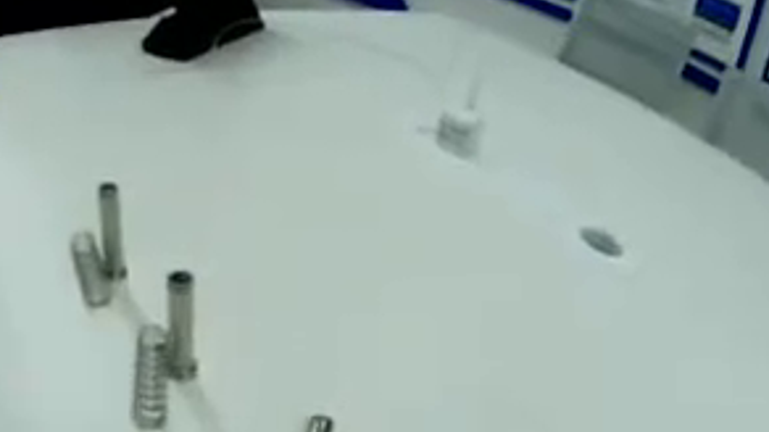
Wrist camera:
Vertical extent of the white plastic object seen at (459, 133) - 4.0 cm.
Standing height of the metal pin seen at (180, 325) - 5.6 cm.
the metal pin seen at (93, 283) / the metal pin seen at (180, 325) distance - 8.1 cm.
